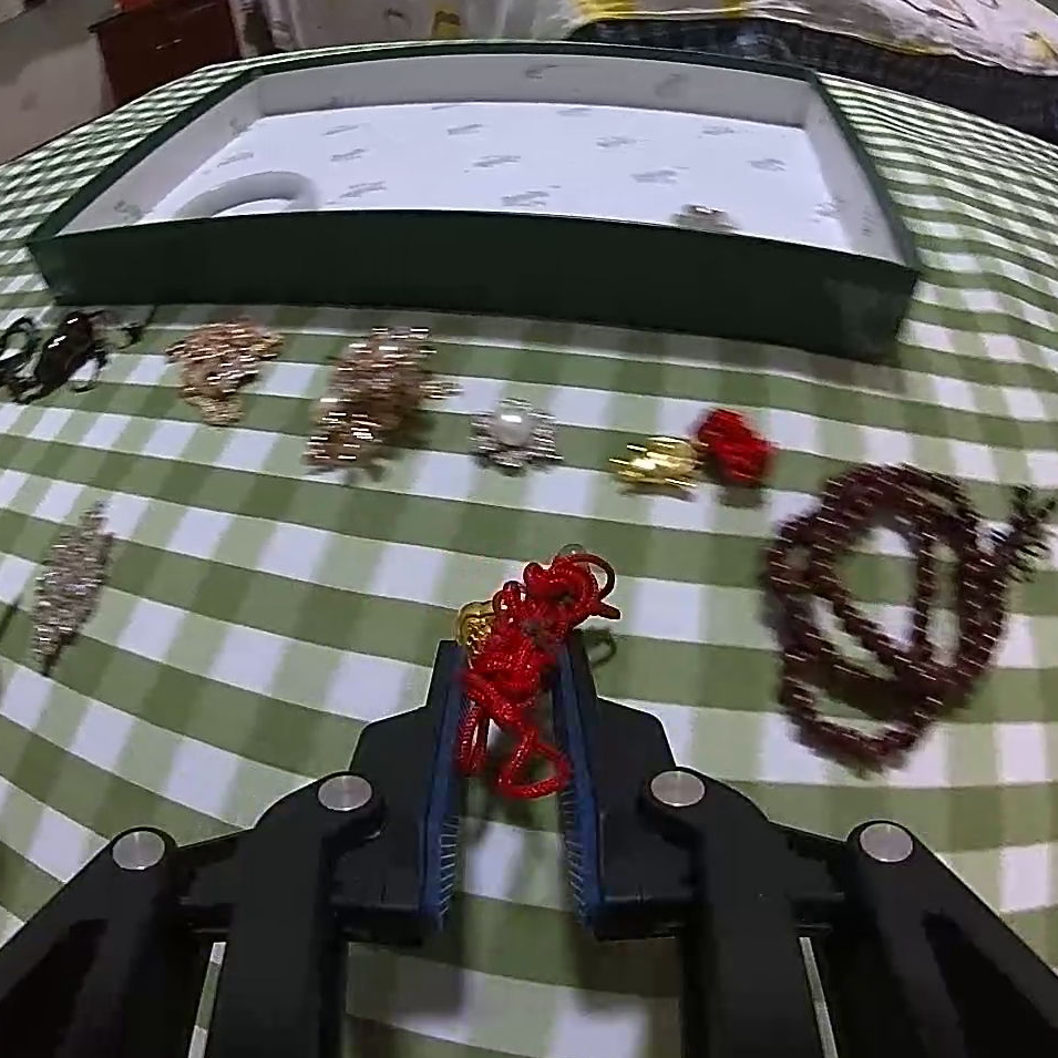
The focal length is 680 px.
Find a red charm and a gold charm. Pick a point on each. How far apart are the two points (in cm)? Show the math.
Red charm: pixel (727, 438), depth ≈ 15.5 cm
Gold charm: pixel (69, 583), depth ≈ 15.1 cm
Difference in the image plane ≈ 17.2 cm
Depth difference = 15.5 - 15.1 = 0.4 cm
Distance = √(difference in the image plane² + depth difference²) = √(17.2² + 0.4²) = 17.2 cm
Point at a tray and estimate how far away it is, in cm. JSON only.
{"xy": [567, 183], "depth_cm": 26.3}
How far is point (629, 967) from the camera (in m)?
0.095
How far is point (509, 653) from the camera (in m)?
0.103
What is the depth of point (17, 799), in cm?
11.4
